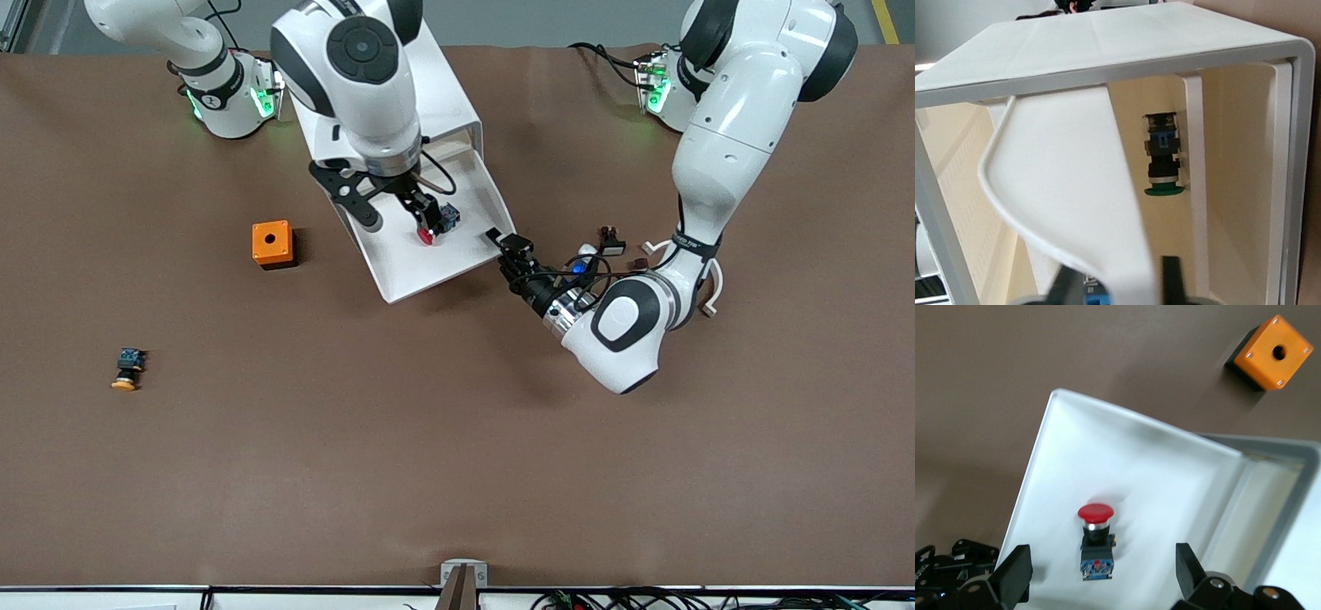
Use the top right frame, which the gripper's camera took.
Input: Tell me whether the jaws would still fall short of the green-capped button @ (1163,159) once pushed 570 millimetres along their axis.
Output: no
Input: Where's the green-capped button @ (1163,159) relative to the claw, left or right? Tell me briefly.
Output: Horizontally, the green-capped button @ (1163,159) is offset from the gripper to the right.
